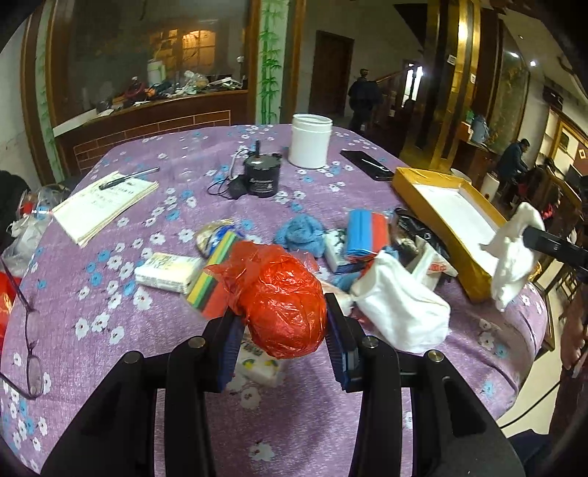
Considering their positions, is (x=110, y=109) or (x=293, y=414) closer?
(x=293, y=414)

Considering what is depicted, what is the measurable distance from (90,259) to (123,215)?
102 mm

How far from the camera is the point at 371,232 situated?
0.819 feet

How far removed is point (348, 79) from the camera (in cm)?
401.3

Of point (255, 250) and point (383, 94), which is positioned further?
point (383, 94)

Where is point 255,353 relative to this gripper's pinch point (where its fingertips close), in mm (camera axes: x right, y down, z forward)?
(-20, 51, 26)

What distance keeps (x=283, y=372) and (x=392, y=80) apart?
3988 mm

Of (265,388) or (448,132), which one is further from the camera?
(448,132)

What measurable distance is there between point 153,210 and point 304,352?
0.331 metres

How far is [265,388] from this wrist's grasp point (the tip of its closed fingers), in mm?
89

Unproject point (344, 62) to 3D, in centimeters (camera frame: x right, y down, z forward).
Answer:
(140.7, -400.0, 377.5)

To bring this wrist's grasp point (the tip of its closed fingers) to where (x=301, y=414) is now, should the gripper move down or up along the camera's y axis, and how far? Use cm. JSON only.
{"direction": "down", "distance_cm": 10.1}

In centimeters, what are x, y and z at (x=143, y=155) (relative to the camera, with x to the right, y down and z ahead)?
(-36.6, -22.4, 48.9)

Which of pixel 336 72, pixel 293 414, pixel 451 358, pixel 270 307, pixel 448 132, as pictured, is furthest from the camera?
pixel 336 72

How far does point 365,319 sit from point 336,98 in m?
5.466

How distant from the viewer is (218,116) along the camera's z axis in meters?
1.083

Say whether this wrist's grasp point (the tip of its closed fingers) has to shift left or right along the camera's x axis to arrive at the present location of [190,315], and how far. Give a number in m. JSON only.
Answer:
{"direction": "left", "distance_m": 0.089}

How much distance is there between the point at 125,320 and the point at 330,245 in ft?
0.789

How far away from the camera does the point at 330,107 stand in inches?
177.18

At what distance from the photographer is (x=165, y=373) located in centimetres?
6.4

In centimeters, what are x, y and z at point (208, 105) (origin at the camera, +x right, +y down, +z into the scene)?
(-39.3, -72.4, 101.2)

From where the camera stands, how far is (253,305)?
94 millimetres

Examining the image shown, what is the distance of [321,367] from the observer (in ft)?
0.559

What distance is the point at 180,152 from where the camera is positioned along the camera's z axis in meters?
0.500

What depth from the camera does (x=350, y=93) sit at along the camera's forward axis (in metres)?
2.672

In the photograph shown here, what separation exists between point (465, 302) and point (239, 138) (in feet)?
2.059

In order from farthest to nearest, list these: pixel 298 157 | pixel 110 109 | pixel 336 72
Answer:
pixel 336 72 → pixel 110 109 → pixel 298 157
